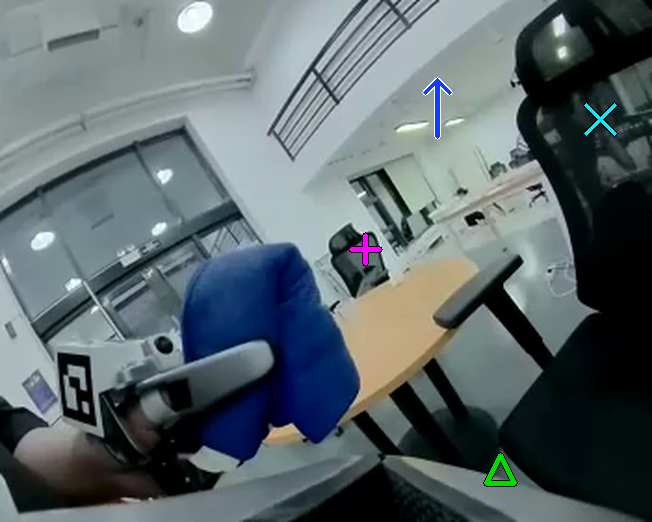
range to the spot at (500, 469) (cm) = 75.5
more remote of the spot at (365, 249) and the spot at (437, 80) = spot at (437, 80)
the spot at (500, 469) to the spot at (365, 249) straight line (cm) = 182.9
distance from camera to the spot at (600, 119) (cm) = 37.4
